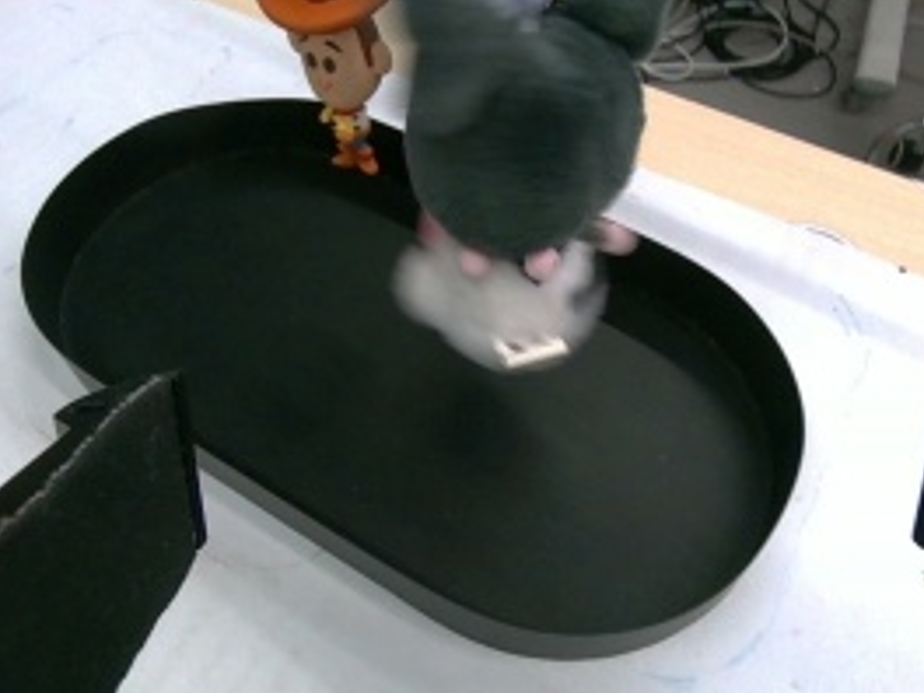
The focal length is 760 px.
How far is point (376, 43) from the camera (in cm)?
23.2
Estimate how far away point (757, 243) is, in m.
0.325
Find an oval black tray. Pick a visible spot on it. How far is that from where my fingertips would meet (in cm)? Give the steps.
Where the fingertips would meet: pixel (535, 414), depth ~ 11.2 cm
Oval black tray: pixel (764, 386), depth ~ 26.7 cm
Forward = object depth - fingertip depth = 26.7 - 11.2 = 15.5 cm
Right of the fingertips ~ 9.3 cm
Down from the fingertips ~ -0.1 cm
Distance = sqrt(forward**2 + right**2 + down**2) = sqrt(15.5**2 + 9.3**2 + (-0.1)**2) = 18.1 cm
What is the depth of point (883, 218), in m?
0.360
